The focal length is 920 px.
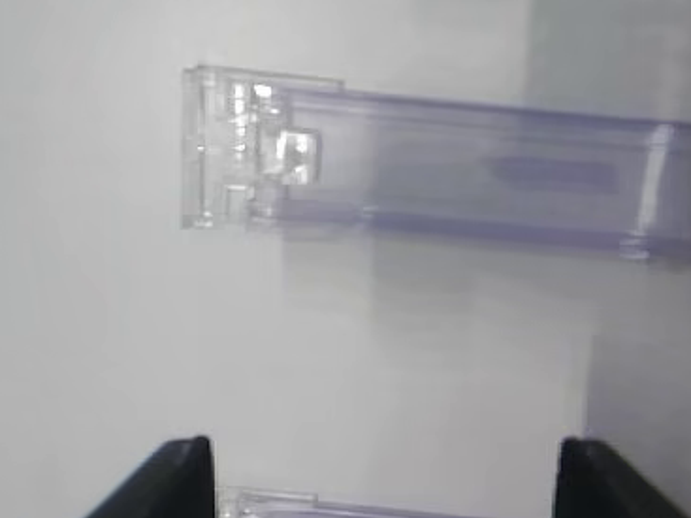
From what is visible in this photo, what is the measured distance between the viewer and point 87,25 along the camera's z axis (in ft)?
0.73

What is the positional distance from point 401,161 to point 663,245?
6.8 cm

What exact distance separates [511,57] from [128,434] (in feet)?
0.46

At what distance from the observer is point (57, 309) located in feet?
0.80

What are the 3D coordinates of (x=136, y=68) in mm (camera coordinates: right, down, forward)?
(-50, -46, 224)

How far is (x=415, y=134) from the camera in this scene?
223 mm

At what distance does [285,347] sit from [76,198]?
6.5cm

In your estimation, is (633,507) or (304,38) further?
(304,38)

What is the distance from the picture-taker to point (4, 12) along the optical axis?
8.77 inches

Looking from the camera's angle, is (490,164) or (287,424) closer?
(490,164)

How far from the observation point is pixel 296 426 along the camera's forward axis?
9.80 inches

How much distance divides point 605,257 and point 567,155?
28 mm

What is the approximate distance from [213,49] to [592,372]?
4.93 inches

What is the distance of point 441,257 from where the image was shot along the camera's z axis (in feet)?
0.76

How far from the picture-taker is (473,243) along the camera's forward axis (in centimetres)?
23.1

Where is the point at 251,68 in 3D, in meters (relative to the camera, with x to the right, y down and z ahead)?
(-0.022, -0.045, 0.222)

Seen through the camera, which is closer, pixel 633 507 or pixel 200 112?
pixel 633 507

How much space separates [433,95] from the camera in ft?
0.72

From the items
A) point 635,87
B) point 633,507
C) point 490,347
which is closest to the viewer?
point 633,507

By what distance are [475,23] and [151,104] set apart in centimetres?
8.0

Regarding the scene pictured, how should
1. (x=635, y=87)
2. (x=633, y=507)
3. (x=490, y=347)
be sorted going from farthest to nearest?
(x=490, y=347), (x=635, y=87), (x=633, y=507)

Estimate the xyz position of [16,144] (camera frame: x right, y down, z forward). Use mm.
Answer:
(-81, -28, 232)

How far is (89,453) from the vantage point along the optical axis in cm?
25.6
